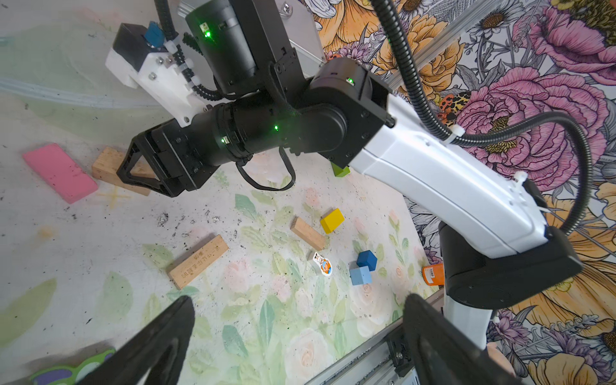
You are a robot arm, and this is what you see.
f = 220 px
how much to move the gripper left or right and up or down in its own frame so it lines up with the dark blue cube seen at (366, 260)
right 0.149 m, down 0.261 m
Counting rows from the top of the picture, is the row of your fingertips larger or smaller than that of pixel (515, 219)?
larger
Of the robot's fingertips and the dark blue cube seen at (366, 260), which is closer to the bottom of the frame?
the robot's fingertips
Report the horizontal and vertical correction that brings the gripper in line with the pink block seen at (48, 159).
left 0.270 m, up 0.006 m
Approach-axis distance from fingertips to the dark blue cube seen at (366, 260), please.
roughly 0.291 m
